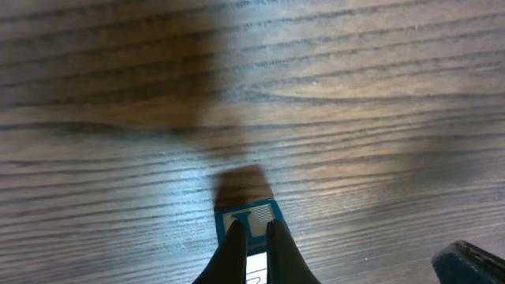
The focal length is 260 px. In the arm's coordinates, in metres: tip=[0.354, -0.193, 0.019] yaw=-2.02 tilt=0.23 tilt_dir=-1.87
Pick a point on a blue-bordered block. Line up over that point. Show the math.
Blue-bordered block: pixel (256, 213)
Where the gripper would land: (238, 191)
Gap right in the picture ≈ 0.007 m
Gap up in the picture ≈ -0.007 m
Picture right, in the arm's axes = (cos(yaw), sin(yaw)) = (cos(-2.02), sin(-2.02)) = (-0.434, -0.901)
Picture up, in the arm's axes = (-sin(yaw), cos(yaw)) = (0.901, -0.434)
Move = gap right × picture right + gap up × picture up = 0.007 × (-0.434, -0.901) + (-0.007) × (0.901, -0.434) = (-0.009, -0.003) m
Target = tip + move = (0.354, -0.193) + (-0.009, -0.003) = (0.345, -0.196) m
Distance to move = √((-0.009)² + (-0.003)²) = 0.009 m
Lined up to begin with (within 0.02 m)? 0.009 < 0.02, so yes
